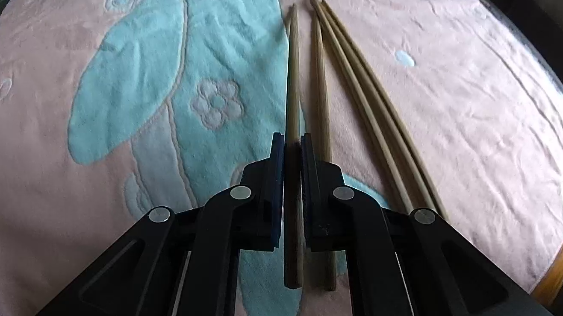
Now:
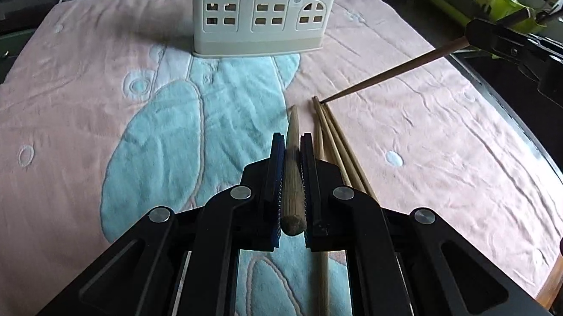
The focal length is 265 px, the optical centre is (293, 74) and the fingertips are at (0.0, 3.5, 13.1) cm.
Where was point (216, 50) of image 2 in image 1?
out of view
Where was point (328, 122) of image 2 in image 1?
[327, 17]
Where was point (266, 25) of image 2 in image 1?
out of view
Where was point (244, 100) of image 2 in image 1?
out of view
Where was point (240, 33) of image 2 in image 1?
out of view
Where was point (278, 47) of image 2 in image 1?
out of view
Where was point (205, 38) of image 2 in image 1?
out of view
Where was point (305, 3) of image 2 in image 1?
out of view
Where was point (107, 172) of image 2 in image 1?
[79, 84]
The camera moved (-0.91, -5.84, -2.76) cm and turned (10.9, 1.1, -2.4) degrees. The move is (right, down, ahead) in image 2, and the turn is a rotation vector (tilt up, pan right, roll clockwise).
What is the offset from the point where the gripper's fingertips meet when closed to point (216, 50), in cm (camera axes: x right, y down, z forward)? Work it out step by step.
In image 1: out of view, so can't triangulate
Depth ≈ 34.0 cm
Right of the camera ≈ -10.2 cm
Down from the camera ≈ -3.2 cm
Offset = (right, down, depth) - fingertips = (-10.2, -3.2, 34.0) - (0.0, 3.5, 13.1) = (-10.2, -6.7, 20.9) cm
Between the fingers? no
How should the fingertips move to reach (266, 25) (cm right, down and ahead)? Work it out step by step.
In image 1: out of view, so can't triangulate
Depth ≈ 33.9 cm
Right of the camera ≈ -3.6 cm
Down from the camera ≈ -6.4 cm
Offset = (right, down, depth) - fingertips = (-3.6, -6.4, 33.9) - (0.0, 3.5, 13.1) = (-3.6, -9.9, 20.8) cm
Between the fingers? no
